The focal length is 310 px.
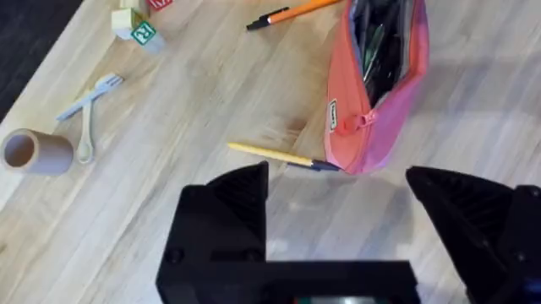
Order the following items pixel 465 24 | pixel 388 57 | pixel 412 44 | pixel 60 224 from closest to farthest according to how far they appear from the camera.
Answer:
pixel 412 44, pixel 388 57, pixel 465 24, pixel 60 224

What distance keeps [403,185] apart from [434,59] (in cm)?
16.8

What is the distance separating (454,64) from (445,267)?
0.249 m

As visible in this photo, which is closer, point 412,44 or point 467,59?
point 412,44

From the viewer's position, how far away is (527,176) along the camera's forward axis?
0.359 m

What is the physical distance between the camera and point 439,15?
0.404 metres

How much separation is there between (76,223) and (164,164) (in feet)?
0.487

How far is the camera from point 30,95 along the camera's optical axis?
0.475 meters

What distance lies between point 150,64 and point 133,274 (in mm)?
295

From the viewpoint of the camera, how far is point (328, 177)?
39.0 cm

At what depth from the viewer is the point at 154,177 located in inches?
16.66

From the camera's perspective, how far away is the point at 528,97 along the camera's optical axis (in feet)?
1.222

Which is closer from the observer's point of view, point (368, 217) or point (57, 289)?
point (368, 217)

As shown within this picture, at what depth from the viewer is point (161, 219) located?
412mm

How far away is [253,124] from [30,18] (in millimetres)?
1861

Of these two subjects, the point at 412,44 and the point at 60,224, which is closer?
the point at 412,44

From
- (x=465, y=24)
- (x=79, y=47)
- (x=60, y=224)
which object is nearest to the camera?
(x=465, y=24)

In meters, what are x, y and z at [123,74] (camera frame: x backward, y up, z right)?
(-0.457, 0.120, -0.214)

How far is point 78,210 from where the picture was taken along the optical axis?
1.413 ft

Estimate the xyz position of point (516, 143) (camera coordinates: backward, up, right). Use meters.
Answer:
(-0.366, 0.014, 0.296)

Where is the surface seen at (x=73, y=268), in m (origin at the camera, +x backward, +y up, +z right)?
(-0.417, -0.153, -0.264)

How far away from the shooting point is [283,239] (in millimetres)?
385

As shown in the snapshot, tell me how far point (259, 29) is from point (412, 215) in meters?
0.318
